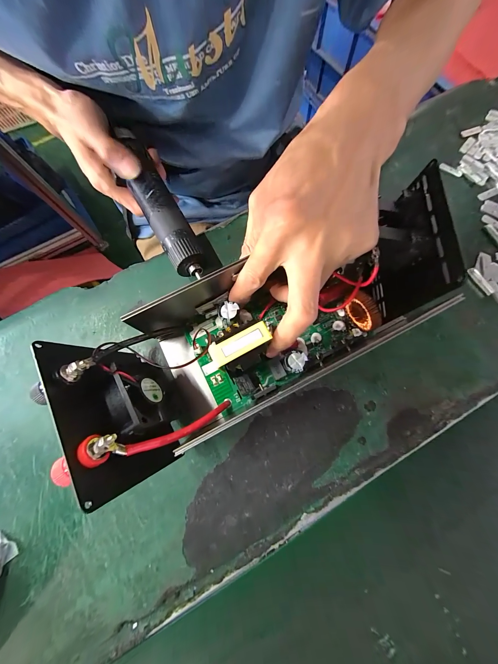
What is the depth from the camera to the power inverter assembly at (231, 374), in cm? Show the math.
Opposite edges: (55, 430), (457, 246)
Actual size across the line of sight ≈ 32.8 cm
Size in pixels = √((457 - 55)² + (430 - 246)²) = 442 px
Focal length ≈ 230 px
Distance = focal length · actual size / size in pixels = 230 · 32.8 / 442 = 17.1 cm
